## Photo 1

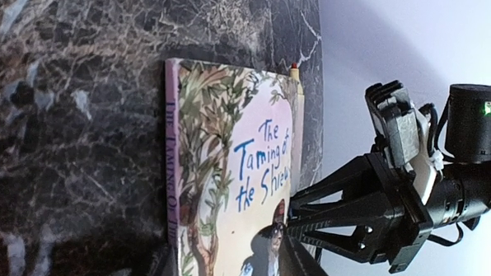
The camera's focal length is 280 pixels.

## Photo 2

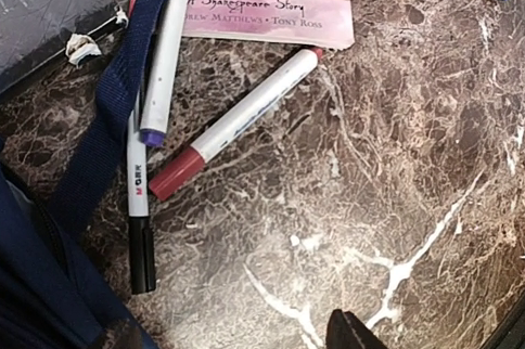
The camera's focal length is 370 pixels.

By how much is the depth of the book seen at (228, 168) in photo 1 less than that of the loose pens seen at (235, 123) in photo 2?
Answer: 0.080 metres.
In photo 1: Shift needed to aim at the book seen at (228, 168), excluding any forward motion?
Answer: Right 0.000 metres / up 0.014 metres.
